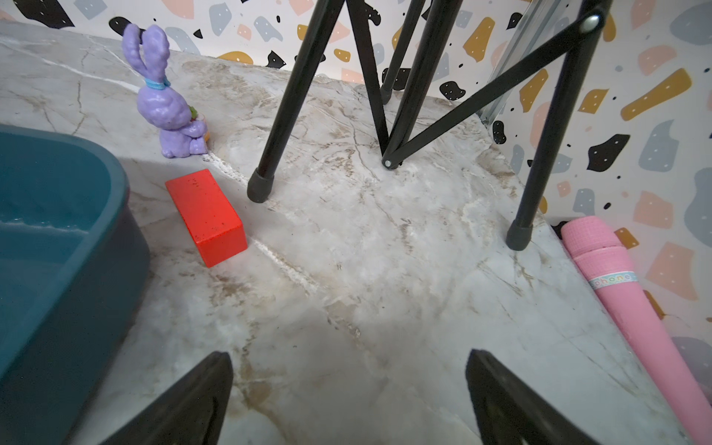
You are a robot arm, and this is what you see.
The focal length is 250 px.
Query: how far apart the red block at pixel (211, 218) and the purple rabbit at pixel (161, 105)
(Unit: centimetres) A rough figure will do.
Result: 10 centimetres
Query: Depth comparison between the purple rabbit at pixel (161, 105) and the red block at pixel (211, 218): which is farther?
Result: the purple rabbit
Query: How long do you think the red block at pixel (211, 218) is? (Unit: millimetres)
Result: 62 millimetres
